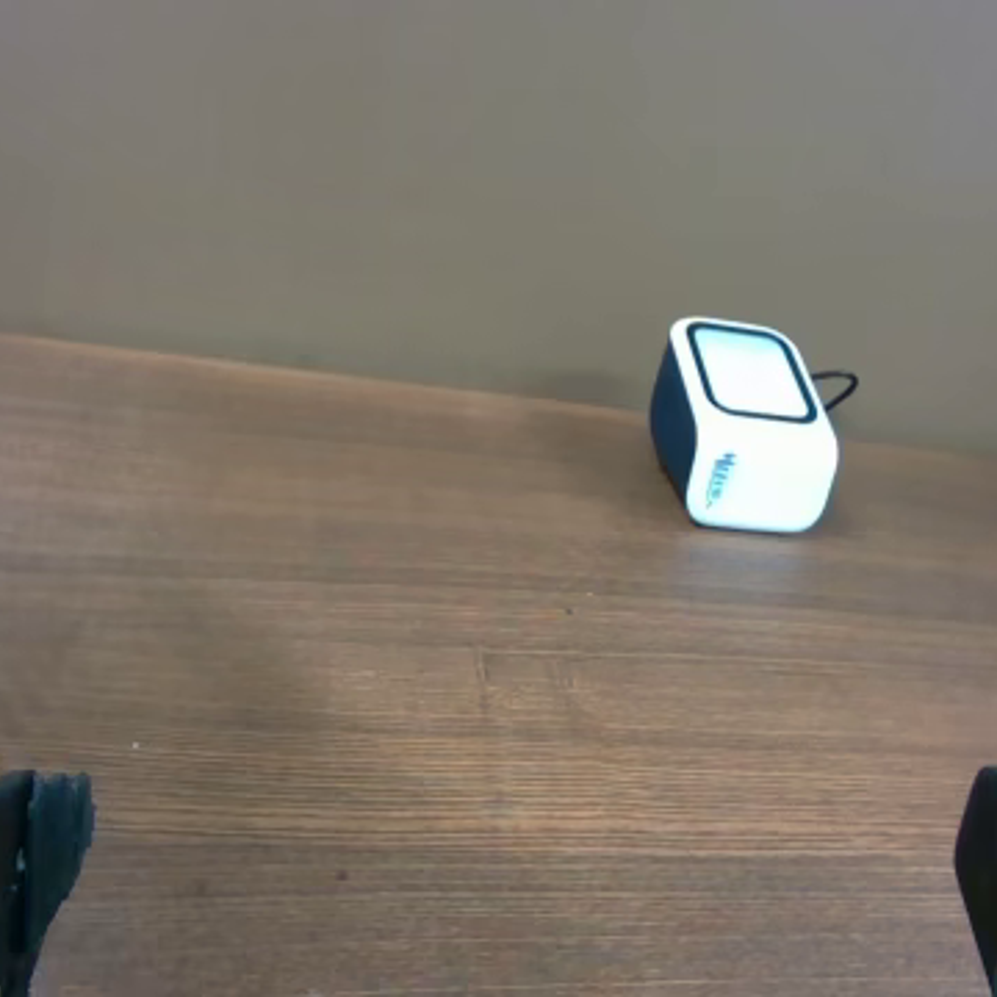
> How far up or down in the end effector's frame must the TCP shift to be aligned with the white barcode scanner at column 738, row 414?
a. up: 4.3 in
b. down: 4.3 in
b
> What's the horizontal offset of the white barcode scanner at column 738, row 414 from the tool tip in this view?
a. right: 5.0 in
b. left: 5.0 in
a
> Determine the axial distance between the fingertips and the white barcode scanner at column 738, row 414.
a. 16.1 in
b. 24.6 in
a
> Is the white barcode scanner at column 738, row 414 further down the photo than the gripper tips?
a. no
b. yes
a
